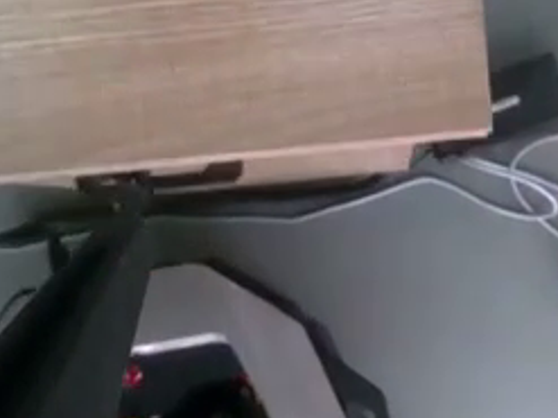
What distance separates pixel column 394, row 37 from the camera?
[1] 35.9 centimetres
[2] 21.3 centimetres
[1] 35.9 centimetres
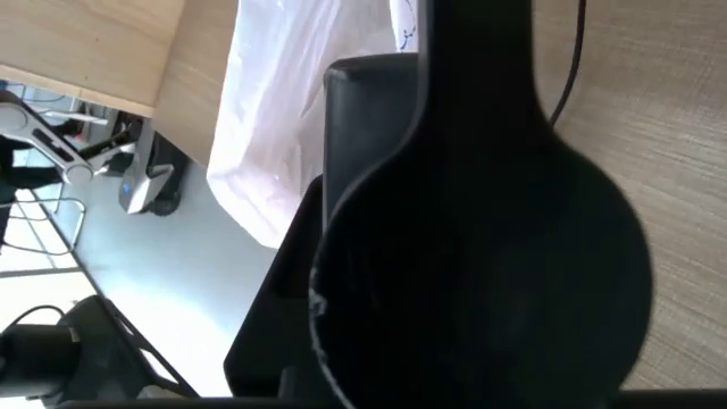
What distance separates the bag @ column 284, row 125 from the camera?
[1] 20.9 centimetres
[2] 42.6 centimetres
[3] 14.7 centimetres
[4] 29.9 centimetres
[2] 42.6 centimetres
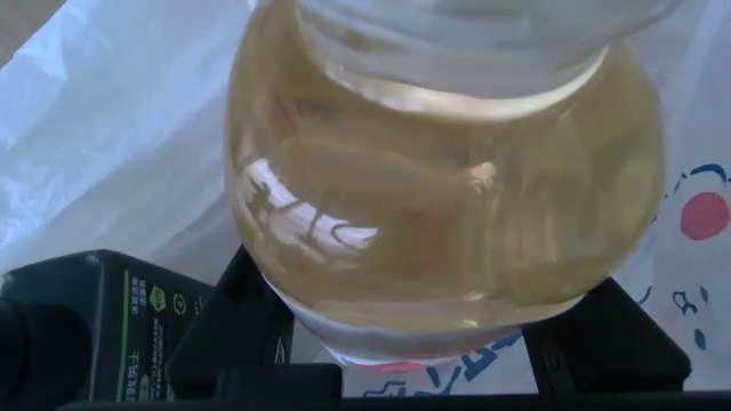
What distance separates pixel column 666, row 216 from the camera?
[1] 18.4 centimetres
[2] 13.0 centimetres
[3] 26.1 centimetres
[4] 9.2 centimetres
[1] 18.4 centimetres
